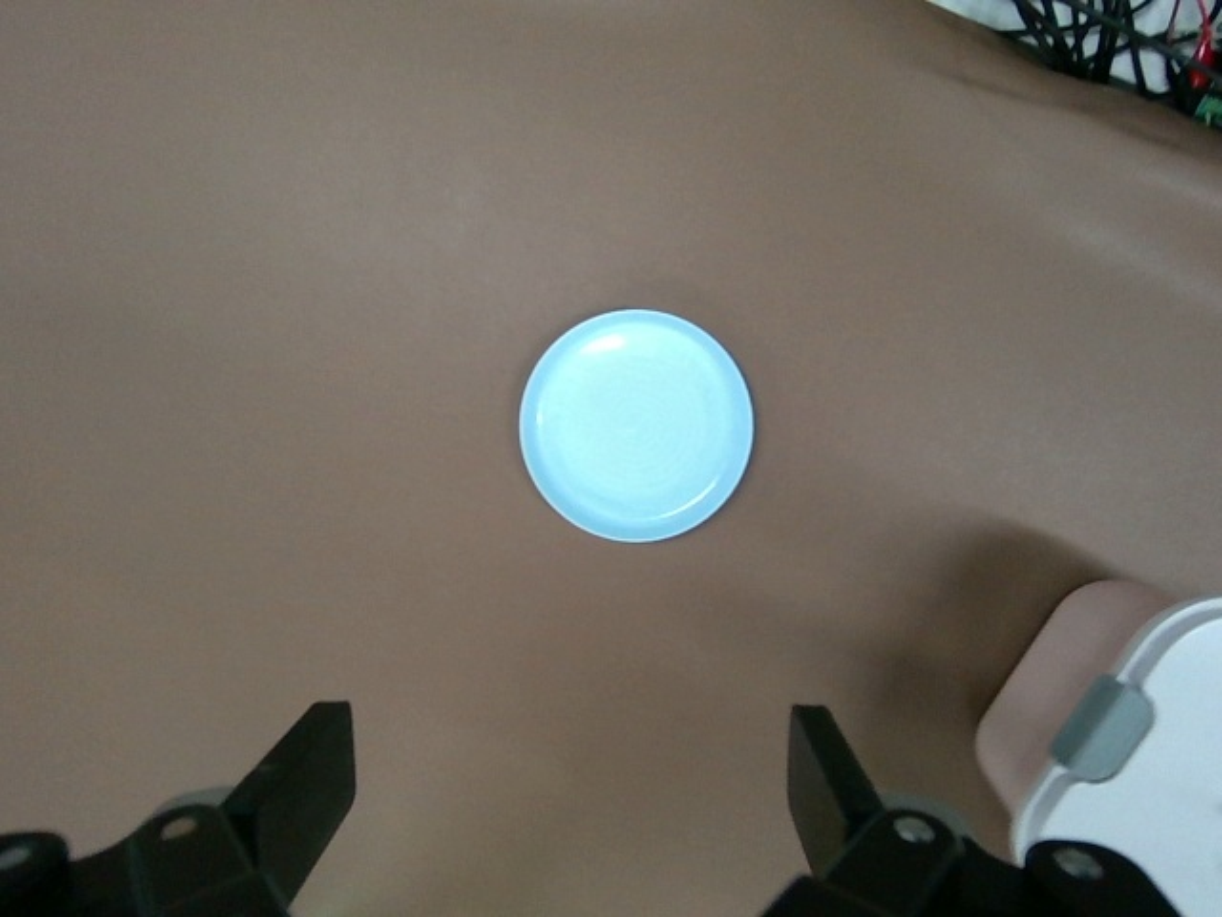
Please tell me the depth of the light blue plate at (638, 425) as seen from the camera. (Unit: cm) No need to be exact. The light blue plate at (638, 425) sits about 60 centimetres away.
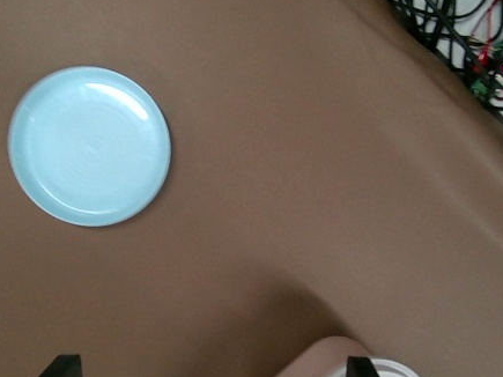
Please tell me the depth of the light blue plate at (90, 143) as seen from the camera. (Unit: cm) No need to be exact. The light blue plate at (90, 143) sits about 54 centimetres away.
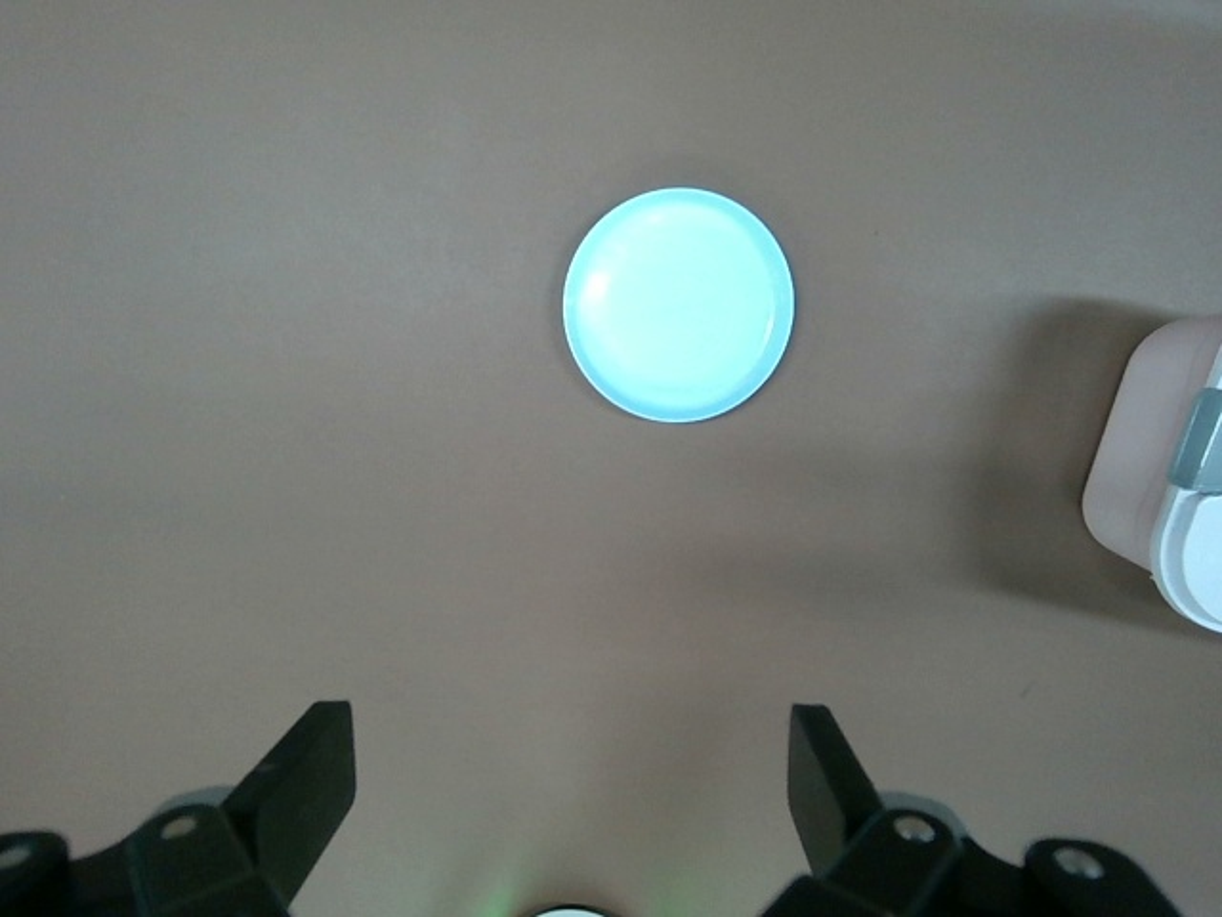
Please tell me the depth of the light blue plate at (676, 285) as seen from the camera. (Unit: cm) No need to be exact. The light blue plate at (676, 285) sits about 61 centimetres away.
